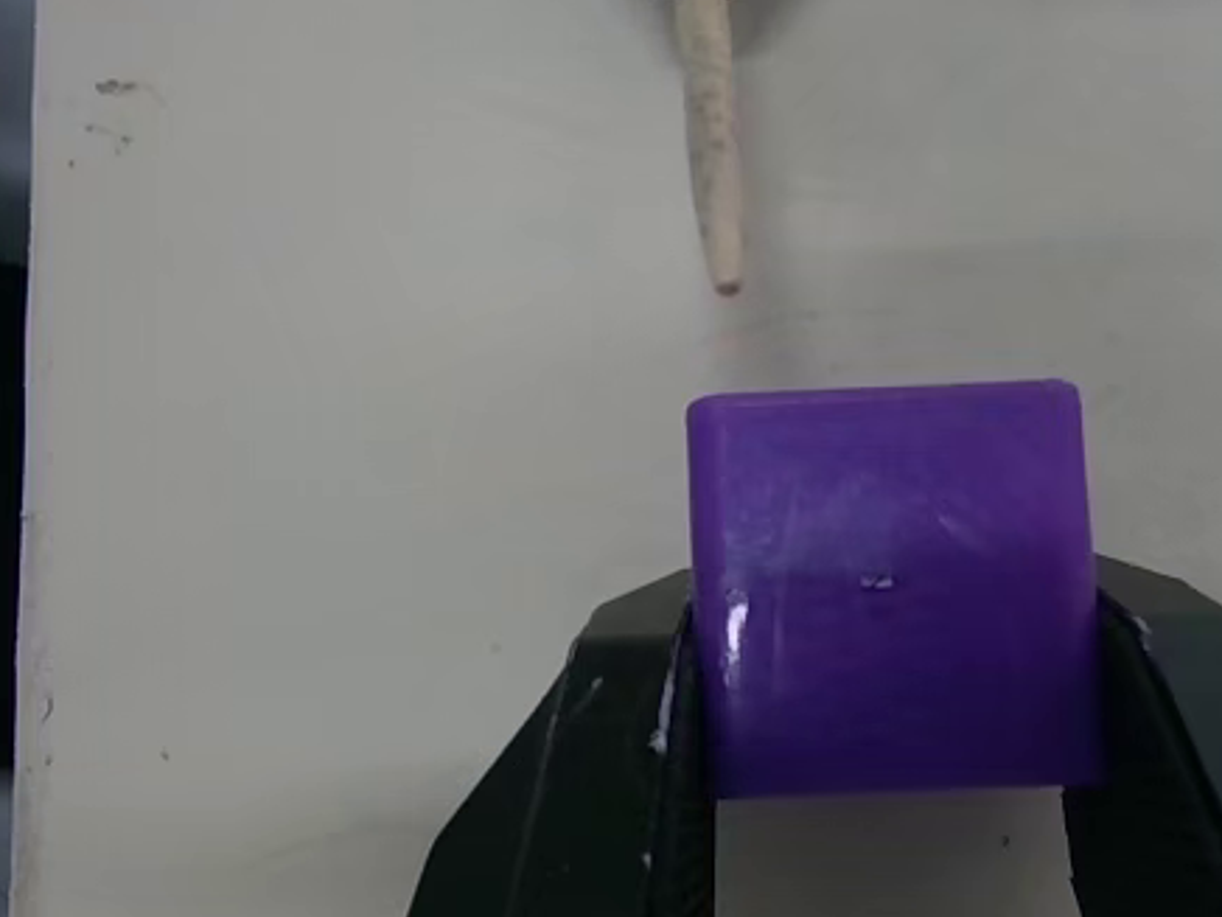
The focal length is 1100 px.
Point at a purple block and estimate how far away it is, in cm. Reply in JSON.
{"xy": [892, 548], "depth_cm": 7.9}
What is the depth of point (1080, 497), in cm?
8.0
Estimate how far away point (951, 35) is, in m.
0.116
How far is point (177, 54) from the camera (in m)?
0.120
